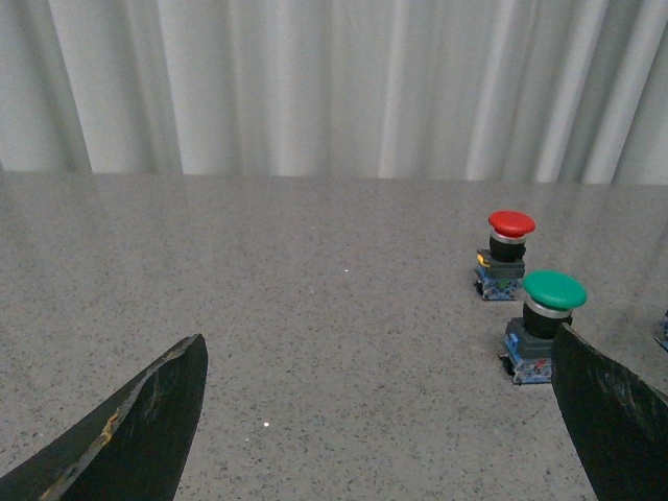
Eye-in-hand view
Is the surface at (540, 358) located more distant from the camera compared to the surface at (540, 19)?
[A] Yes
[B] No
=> [B] No
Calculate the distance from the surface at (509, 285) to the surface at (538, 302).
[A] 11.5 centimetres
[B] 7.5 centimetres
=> [A] 11.5 centimetres
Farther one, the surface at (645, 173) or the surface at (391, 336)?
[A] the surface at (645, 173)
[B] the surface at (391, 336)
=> [A] the surface at (645, 173)
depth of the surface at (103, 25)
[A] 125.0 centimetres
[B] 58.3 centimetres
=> [B] 58.3 centimetres
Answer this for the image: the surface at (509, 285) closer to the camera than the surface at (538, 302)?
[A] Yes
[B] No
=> [B] No
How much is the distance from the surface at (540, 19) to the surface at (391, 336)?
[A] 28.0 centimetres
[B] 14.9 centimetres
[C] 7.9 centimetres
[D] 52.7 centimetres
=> [D] 52.7 centimetres
